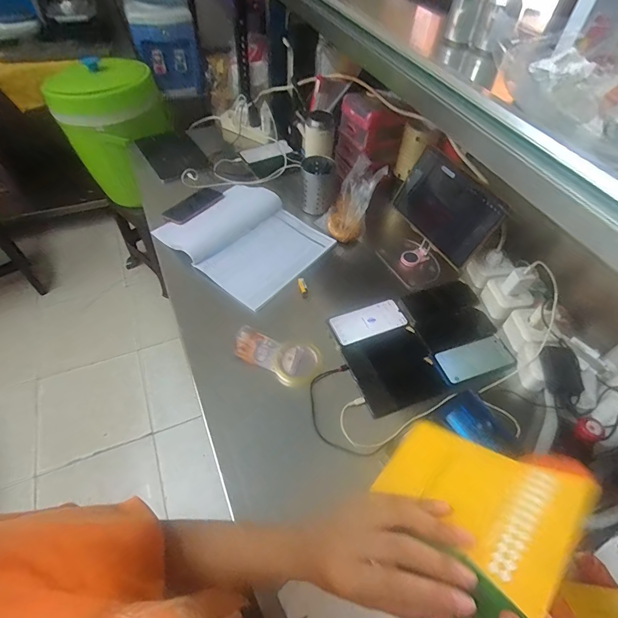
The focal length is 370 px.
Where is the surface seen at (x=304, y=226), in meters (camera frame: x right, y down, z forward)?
(-0.012, -0.217, 0.981)

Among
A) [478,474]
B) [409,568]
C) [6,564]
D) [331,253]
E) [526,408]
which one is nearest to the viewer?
[6,564]

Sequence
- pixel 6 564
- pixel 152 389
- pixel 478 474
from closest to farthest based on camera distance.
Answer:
pixel 6 564, pixel 478 474, pixel 152 389

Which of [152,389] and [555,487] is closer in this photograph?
[555,487]

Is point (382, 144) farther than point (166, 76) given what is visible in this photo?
No

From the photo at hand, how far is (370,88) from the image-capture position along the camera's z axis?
988 mm

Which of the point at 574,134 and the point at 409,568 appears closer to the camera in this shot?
the point at 409,568

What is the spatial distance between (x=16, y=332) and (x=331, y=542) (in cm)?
166.7

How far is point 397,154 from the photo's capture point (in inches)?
41.40

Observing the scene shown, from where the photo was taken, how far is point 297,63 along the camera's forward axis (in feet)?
3.36

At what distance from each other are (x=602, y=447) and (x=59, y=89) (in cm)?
143.9

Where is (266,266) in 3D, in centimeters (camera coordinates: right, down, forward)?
(-10.1, -10.1, 88.5)

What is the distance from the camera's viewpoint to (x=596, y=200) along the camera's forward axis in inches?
17.64

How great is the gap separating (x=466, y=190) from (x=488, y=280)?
0.23 m

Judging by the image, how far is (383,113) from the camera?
94.4cm

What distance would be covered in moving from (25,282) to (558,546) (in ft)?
6.00

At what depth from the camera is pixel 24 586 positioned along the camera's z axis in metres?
0.21

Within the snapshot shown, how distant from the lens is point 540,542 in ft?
0.80

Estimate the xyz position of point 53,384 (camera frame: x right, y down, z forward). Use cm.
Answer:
(-95.2, 28.3, 138.8)

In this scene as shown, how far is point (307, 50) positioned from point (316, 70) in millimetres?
57

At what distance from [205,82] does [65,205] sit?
3.272ft

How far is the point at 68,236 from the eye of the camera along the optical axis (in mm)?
1646

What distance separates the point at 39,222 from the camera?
5.299 ft
